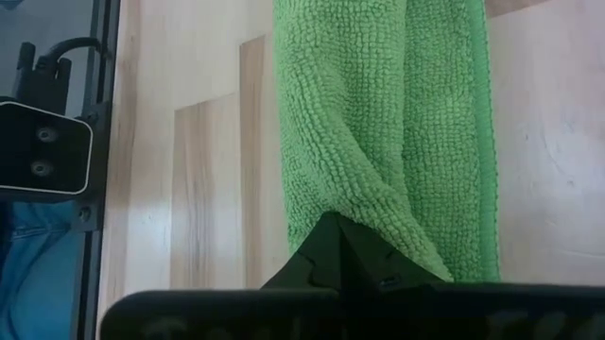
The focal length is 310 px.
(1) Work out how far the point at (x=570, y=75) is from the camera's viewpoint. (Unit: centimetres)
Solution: 10.4 cm.
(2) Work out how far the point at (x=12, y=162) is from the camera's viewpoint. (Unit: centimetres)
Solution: 14.2 cm.
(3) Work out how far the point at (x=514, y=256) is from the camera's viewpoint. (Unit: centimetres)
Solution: 10.4 cm.
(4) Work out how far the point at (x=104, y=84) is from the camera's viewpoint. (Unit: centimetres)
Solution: 19.5 cm.
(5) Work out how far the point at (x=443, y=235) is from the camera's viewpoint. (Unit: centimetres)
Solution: 10.7 cm.
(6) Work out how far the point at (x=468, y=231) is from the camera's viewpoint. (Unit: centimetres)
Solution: 10.6 cm.
